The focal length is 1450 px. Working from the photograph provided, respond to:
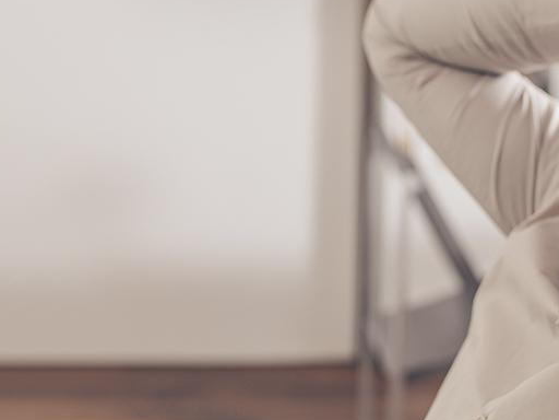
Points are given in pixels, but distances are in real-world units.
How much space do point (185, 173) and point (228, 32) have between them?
288mm

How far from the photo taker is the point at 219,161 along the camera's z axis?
283cm

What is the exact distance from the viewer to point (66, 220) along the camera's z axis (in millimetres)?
2822

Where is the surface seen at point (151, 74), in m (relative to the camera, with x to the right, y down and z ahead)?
(-0.24, -0.26, 2.75)

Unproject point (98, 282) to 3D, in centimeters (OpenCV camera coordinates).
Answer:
(-36, 14, 287)

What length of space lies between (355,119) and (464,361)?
5.94ft

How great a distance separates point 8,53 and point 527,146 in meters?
1.76

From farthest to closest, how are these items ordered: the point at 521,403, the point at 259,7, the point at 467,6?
1. the point at 259,7
2. the point at 467,6
3. the point at 521,403

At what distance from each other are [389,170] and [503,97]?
4.99 feet

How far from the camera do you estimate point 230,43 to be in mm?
2759

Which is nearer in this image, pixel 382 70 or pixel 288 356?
pixel 382 70

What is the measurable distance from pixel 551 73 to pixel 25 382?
1.20 meters

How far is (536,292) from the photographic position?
0.98 metres

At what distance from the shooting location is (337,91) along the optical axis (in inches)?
111

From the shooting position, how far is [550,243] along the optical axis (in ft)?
3.35

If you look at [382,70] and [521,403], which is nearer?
[521,403]

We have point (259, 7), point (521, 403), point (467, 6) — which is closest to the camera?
point (521, 403)

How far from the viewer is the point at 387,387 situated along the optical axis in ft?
9.01

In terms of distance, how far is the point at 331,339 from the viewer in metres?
2.97

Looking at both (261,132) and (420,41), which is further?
(261,132)

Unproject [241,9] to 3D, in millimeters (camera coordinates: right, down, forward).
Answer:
(-72, -378, 2746)

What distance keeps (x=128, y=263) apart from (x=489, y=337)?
1.91 m

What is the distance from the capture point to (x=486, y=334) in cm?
102
